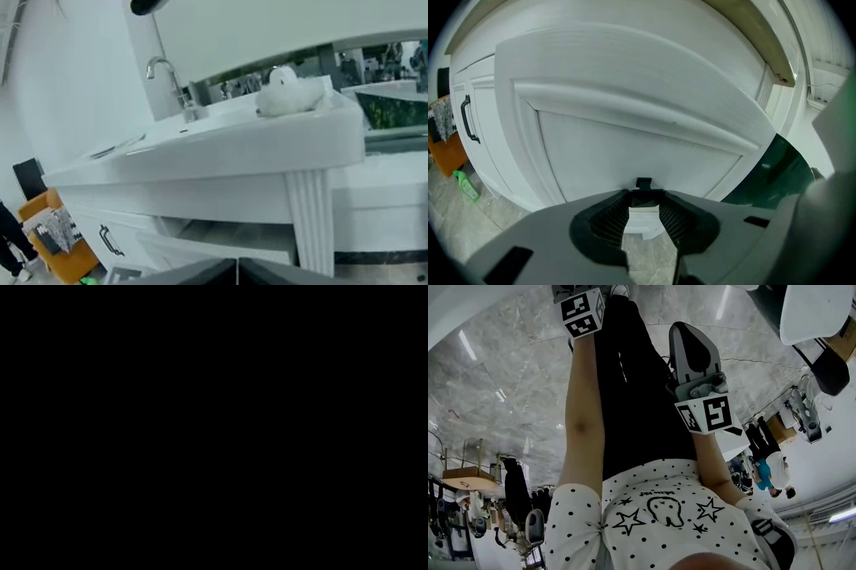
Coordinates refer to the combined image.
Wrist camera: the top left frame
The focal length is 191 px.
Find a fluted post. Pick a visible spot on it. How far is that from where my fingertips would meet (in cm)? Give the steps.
Where the fingertips would meet: pixel (226, 246), depth ≈ 10.7 cm
Fluted post: pixel (310, 215), depth ≈ 21.2 cm
Ahead = object depth − fingertip depth = 21.2 − 10.7 = 10.5 cm
Right of the fingertips ≈ 9.2 cm
Down from the fingertips ≈ 1.6 cm
Straight-line distance = √(ahead² + right² + down²) = √(10.5² + 9.2² + 1.6²) = 14.1 cm
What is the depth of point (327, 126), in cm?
14.0
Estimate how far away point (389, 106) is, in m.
1.14
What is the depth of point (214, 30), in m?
0.80
